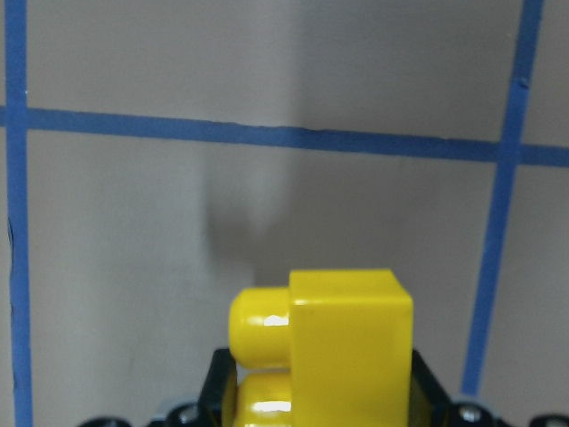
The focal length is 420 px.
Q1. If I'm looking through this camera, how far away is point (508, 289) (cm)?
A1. 21.5 cm

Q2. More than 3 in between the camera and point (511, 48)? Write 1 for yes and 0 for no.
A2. 1

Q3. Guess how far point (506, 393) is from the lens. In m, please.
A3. 0.225 m

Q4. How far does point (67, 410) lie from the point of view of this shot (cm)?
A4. 22.7 cm

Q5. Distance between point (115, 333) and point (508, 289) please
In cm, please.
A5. 20.6 cm

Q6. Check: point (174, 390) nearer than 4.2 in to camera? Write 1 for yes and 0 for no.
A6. 0

